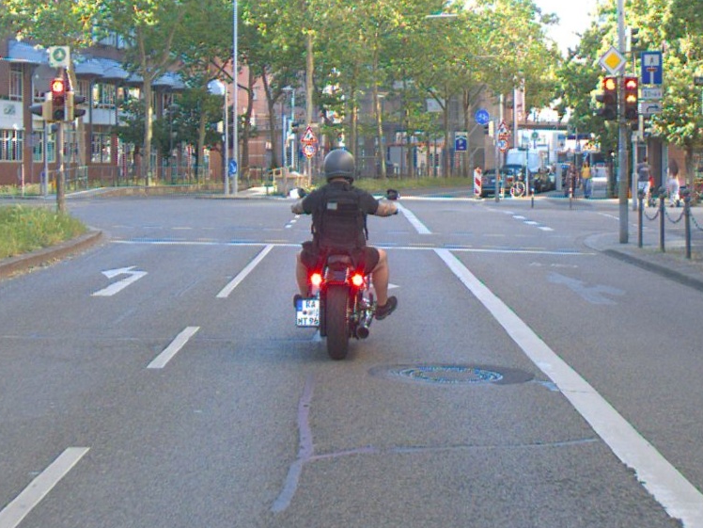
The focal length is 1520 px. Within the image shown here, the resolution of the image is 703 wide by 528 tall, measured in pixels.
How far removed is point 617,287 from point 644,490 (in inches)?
471

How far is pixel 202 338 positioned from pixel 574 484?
253 inches

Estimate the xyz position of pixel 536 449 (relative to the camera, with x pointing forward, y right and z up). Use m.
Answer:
(8.31, 1.01, -0.96)

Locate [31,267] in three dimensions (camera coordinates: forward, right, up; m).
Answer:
(21.45, -4.50, -0.04)

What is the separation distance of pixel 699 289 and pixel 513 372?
851 centimetres

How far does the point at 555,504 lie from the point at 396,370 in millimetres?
4515

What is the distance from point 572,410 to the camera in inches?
382

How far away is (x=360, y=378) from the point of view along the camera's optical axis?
10921mm

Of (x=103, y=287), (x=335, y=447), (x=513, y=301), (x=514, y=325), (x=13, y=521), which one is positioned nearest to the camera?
(x=13, y=521)

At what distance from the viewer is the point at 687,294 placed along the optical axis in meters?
18.5

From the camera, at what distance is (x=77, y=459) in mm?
8087

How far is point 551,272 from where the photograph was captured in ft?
70.4

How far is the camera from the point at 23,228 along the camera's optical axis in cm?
2376

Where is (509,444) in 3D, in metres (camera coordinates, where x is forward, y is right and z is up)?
(8.55, 0.89, -0.96)

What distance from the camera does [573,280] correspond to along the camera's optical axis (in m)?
19.9

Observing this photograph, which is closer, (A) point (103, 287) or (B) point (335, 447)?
(B) point (335, 447)

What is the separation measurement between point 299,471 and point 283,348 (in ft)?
17.0

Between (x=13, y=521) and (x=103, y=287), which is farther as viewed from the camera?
(x=103, y=287)

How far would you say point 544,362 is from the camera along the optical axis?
12.0m

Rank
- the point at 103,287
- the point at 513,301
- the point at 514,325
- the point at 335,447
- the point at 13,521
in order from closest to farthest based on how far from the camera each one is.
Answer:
the point at 13,521, the point at 335,447, the point at 514,325, the point at 513,301, the point at 103,287

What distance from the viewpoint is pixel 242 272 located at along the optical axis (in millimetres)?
20886

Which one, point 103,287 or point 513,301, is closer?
point 513,301

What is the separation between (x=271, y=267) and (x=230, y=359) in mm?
9909
